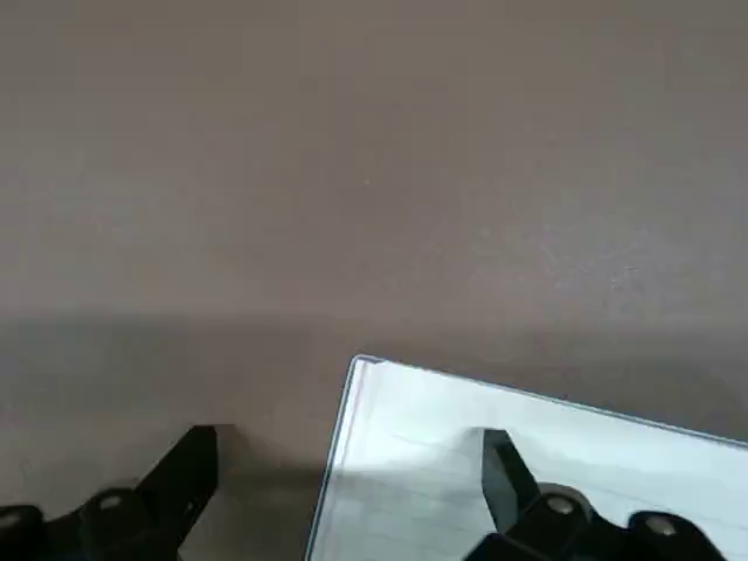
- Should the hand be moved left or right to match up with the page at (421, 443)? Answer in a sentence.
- To grasp the page at (421, 443), the jaws have to slide right.
